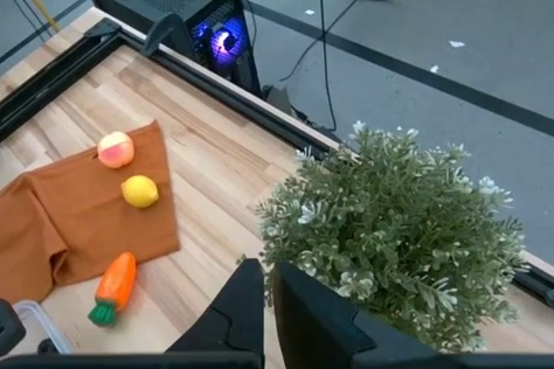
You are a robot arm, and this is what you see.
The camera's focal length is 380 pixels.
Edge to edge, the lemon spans 0.046 m.
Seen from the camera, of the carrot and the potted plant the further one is the carrot.
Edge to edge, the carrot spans 0.039 m.
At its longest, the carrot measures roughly 0.092 m.
